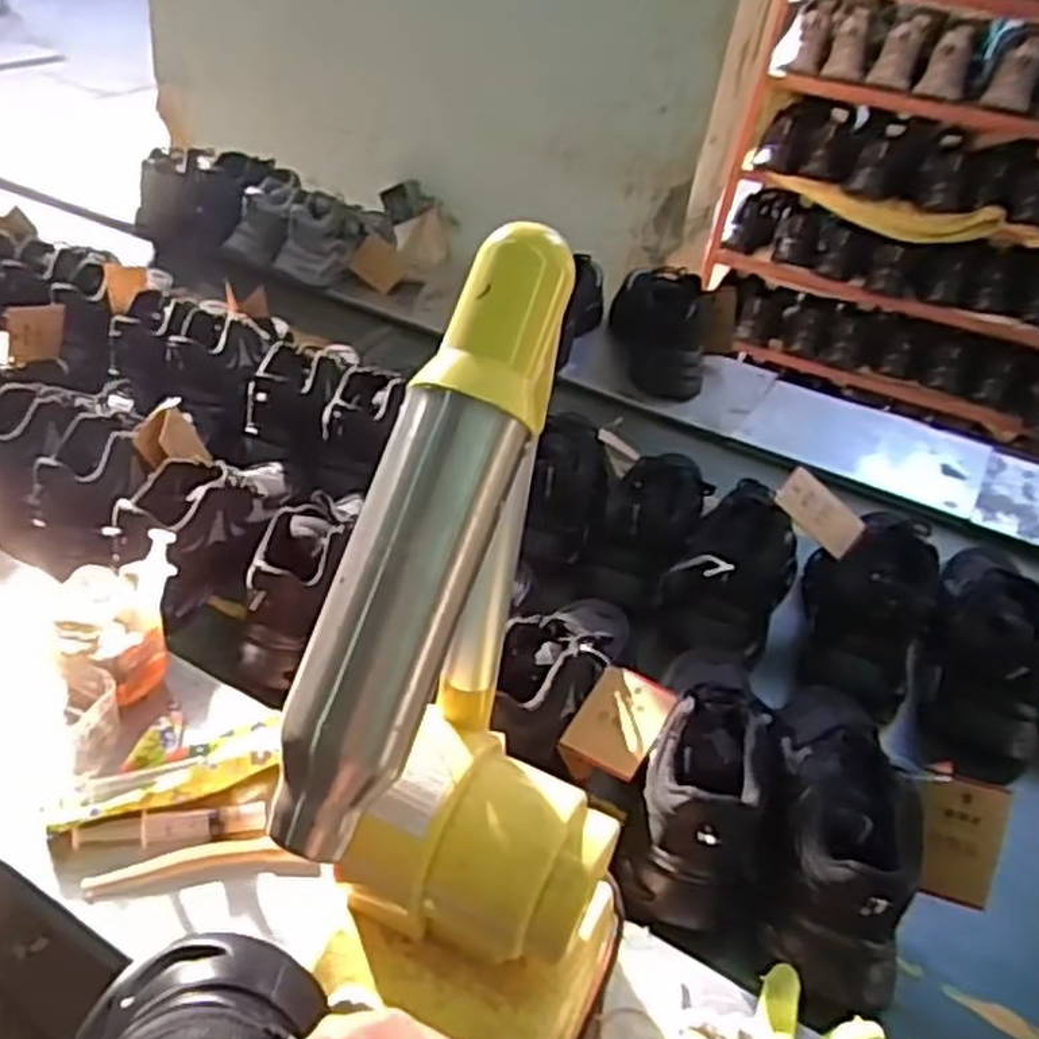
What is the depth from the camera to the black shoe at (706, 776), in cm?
79.5
